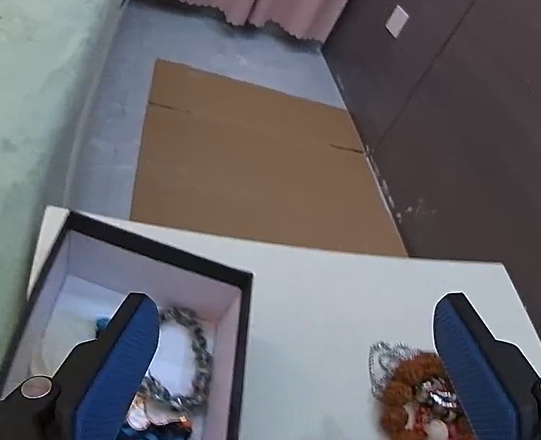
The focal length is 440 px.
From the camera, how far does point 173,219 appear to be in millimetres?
884

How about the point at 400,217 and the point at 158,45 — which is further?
the point at 158,45

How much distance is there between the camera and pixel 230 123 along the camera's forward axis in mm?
1167

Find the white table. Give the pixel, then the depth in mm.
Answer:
(347,292), 328 mm

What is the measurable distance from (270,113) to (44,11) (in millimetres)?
892

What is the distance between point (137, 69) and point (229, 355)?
113.8 centimetres

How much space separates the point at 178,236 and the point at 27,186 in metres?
0.12

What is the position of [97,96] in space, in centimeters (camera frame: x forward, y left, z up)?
(103.3, 45.0, 31.0)

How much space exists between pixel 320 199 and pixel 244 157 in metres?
0.22

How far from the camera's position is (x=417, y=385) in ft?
0.90

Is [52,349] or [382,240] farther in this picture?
[382,240]

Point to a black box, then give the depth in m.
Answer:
[234, 398], 0.187 m

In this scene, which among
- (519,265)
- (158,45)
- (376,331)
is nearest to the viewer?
(376,331)

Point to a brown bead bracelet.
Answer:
(415, 433)

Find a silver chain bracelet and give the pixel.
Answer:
(195, 345)

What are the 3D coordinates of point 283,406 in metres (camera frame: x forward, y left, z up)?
(0.247, -0.007, -0.112)

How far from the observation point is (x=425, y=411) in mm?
269

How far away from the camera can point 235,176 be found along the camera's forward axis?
40.83 inches

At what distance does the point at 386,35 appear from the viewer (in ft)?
4.26

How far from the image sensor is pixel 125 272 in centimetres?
23.4

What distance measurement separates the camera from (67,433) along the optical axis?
6.7 centimetres
